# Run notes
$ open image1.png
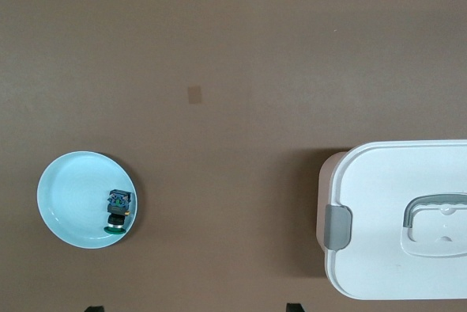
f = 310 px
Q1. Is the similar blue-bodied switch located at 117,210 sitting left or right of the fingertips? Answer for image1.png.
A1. left

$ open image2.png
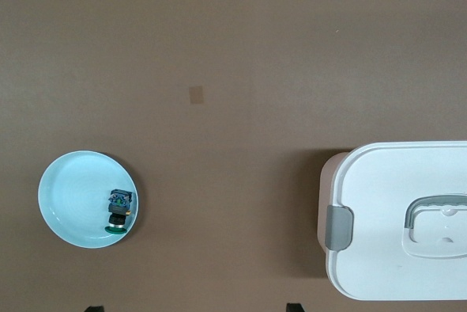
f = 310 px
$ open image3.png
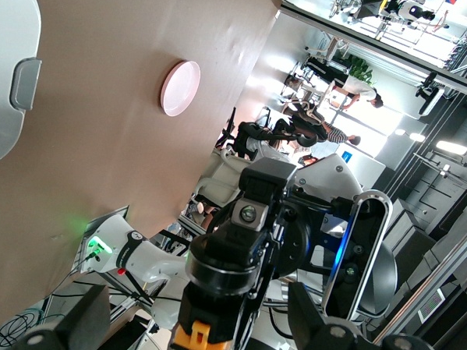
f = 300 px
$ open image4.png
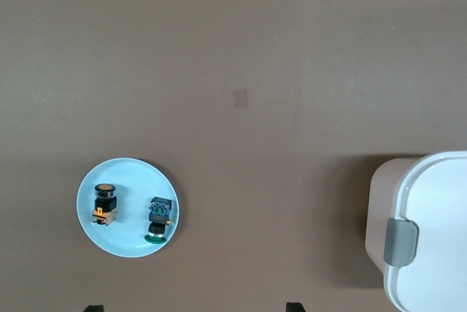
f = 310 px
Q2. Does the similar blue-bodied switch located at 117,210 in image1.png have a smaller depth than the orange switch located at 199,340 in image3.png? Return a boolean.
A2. false

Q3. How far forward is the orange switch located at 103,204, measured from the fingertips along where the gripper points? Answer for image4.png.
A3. around 36.2 cm

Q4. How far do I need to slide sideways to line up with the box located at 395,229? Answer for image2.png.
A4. 26.5 cm to the right

